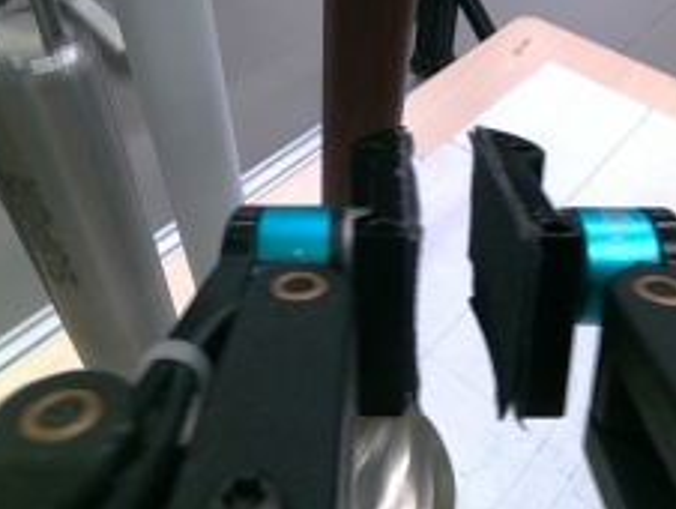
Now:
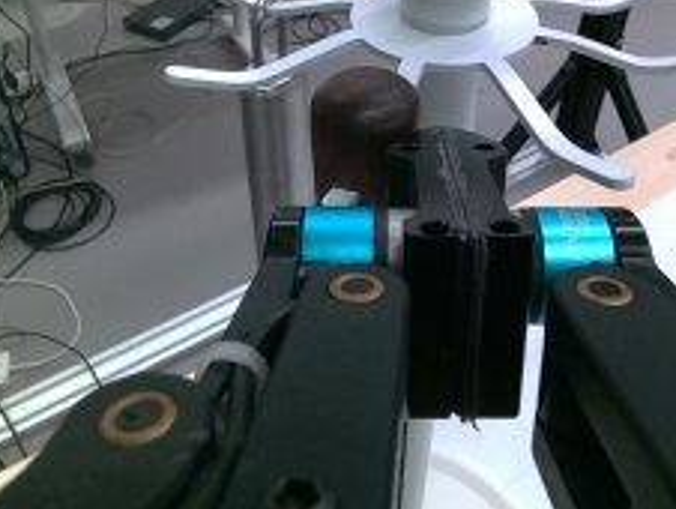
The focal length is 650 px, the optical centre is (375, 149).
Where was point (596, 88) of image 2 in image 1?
[449, 4]
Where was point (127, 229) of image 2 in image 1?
out of view
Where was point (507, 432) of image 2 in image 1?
hidden
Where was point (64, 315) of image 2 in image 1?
out of view
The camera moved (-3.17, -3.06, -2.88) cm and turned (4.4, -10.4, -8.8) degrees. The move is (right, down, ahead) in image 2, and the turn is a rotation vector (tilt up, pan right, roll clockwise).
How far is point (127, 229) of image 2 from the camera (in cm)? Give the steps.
Same point in image 1: out of view, so can't triangulate
Depth ≈ 150.2 cm
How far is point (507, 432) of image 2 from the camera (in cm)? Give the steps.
Same point in image 1: hidden, so can't triangulate
Depth ≈ 49.6 cm
